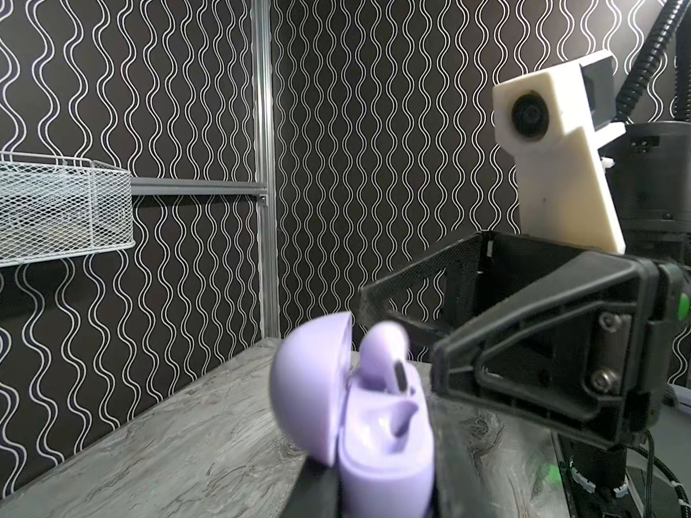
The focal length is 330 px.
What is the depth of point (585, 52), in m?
0.670
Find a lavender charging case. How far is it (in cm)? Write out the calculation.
Position in the image: (365, 431)
Edge pixels: (316, 460), (424, 396)
Size in pixels = √((424 - 316)² + (460 - 396)²) = 126 px
Physical size ≈ 2.7 cm
Distance = focal length · physical size / size in pixels = 330 · 2.7 / 126 = 7.1 cm
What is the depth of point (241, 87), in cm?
87.5
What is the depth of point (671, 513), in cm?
42.5
